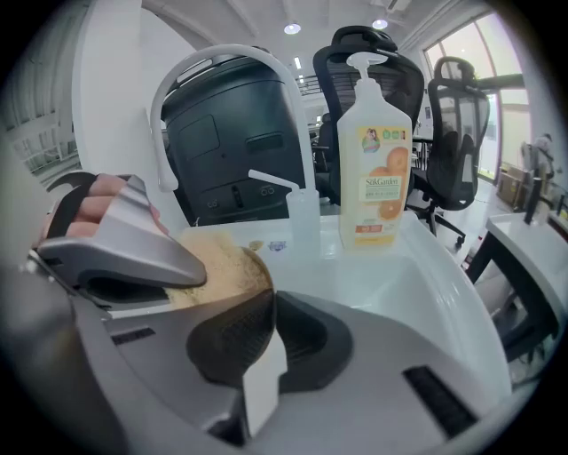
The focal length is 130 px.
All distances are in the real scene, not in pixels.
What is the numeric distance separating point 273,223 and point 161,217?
0.403 m

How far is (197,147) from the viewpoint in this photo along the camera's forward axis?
0.394 metres

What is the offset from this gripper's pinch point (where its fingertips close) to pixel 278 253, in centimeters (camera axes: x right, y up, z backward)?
(0.5, -0.3, -16.9)

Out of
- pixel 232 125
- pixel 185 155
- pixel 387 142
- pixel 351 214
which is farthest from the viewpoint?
pixel 185 155

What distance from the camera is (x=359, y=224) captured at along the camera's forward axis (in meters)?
0.189

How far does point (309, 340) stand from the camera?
6.7cm

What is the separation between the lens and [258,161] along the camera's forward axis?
417 mm

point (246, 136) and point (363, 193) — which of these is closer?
point (363, 193)

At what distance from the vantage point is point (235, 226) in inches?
14.53

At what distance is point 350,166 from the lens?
16.3 centimetres

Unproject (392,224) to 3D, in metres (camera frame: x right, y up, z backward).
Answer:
(0.179, 0.004, -0.174)

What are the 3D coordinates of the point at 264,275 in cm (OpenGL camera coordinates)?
(-1.4, -4.5, -11.8)

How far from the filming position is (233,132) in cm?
37.0

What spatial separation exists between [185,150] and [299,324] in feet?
1.960

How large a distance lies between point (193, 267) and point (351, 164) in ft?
0.678

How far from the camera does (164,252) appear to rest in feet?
0.206

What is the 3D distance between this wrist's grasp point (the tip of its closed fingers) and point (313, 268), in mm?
163

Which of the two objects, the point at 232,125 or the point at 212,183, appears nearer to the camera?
the point at 232,125

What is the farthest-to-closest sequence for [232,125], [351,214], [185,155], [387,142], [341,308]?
[185,155] → [232,125] → [351,214] → [387,142] → [341,308]

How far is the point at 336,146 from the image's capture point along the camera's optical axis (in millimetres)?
476

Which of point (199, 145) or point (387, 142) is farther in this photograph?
point (199, 145)

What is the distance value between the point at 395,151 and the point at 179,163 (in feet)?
2.113

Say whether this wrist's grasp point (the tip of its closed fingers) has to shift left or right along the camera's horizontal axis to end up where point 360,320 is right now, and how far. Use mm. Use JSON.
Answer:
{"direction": "right", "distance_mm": 50}

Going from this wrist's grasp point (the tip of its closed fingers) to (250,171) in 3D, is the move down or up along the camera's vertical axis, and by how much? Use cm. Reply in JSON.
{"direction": "up", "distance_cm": 13.3}

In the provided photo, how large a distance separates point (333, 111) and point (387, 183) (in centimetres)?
43.2

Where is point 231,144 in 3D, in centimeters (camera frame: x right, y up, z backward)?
(-15.8, 27.2, -38.8)

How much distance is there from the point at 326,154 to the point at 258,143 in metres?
1.093
